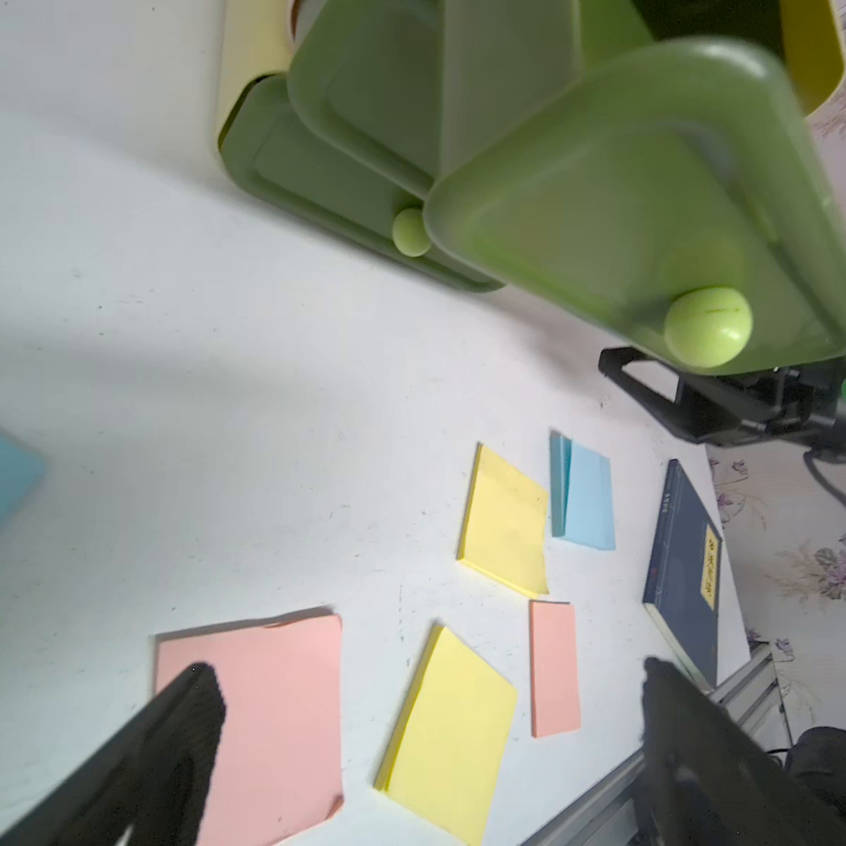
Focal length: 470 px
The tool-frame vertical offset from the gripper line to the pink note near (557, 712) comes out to 0.227 meters down.
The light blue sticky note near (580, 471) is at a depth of 0.395 meters.
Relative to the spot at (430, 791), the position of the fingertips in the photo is higher.
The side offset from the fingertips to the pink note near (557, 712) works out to 0.078 meters to the right.
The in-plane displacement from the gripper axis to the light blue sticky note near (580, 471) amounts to 0.114 meters to the right and 0.128 meters down.
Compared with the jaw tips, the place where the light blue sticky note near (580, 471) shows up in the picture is higher.
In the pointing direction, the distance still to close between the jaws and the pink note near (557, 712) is 0.142 meters.
